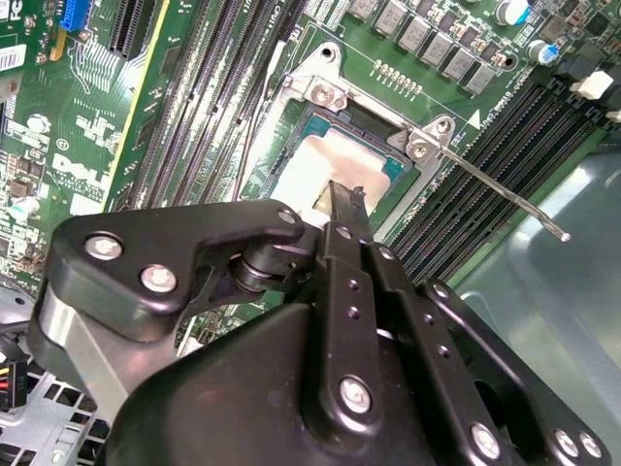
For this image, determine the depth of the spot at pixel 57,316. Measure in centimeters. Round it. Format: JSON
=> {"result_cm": 7}
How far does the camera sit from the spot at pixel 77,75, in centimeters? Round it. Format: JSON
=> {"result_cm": 15}
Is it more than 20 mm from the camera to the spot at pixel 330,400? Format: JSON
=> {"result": true}
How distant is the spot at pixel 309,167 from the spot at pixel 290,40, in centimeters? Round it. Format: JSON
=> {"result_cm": 5}
